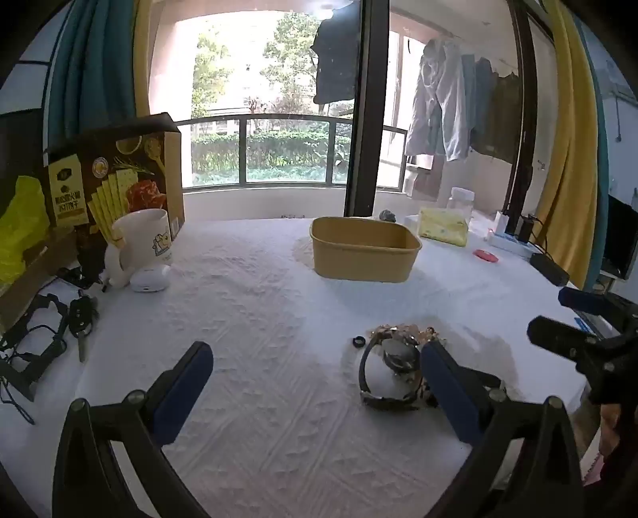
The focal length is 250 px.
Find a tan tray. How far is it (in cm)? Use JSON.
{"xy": [353, 249], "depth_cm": 31.1}
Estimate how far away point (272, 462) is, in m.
0.133
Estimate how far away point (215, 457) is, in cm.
12.8
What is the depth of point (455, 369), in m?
0.081
